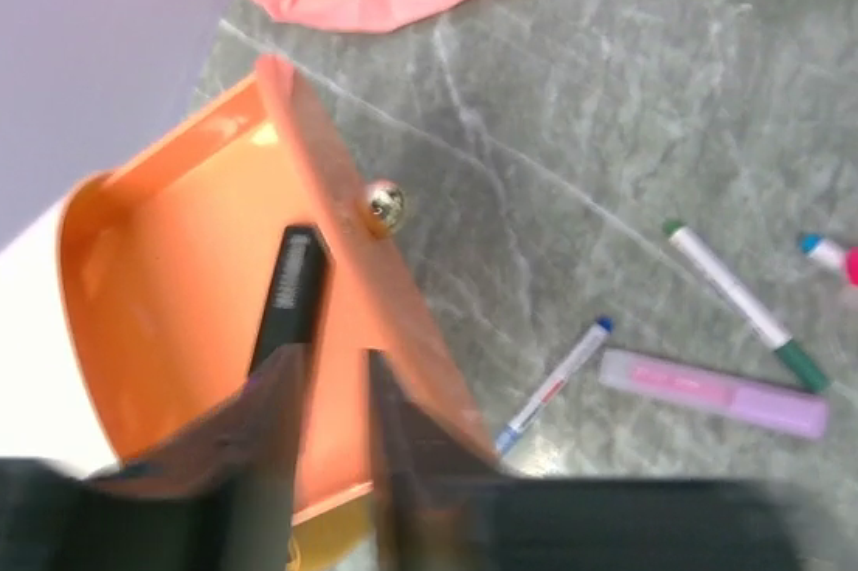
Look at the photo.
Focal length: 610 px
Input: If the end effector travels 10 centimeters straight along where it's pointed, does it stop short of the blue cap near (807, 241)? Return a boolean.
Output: true
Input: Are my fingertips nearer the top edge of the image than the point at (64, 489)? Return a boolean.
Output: True.
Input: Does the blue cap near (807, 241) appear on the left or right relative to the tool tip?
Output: That's right.
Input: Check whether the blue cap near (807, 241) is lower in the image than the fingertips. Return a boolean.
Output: False.
